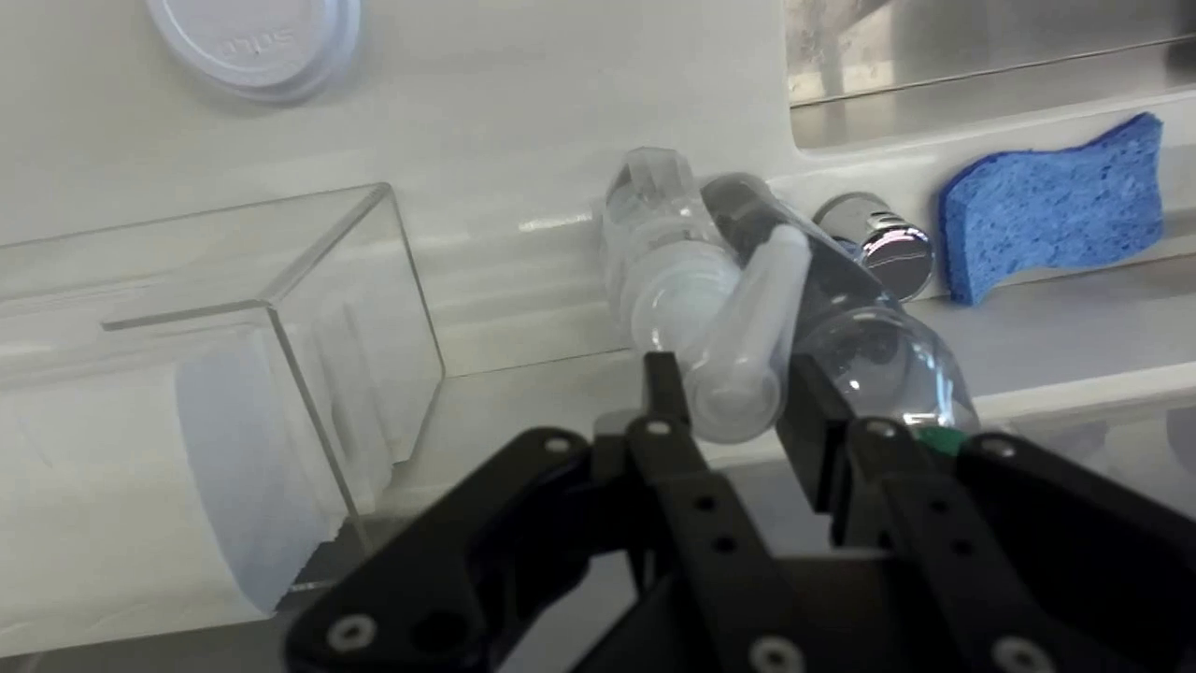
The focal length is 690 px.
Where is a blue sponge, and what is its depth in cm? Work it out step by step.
Position in the image: (1040, 208)
Edge pixels: (945, 240), (1156, 182)
Size in the image = sqrt((1156 - 945)^2 + (240 - 182)^2) = 219 px
Real size ≈ 10.6 cm
Depth = focal length * real size / size in the image = 690 * 10.6 / 219 = 33.4 cm
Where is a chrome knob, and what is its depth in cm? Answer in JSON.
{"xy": [894, 249], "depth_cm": 31.5}
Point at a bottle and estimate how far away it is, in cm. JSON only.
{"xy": [882, 356], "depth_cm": 19.4}
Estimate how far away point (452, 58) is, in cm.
32.2
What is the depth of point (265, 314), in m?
0.208
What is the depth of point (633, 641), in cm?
8.4
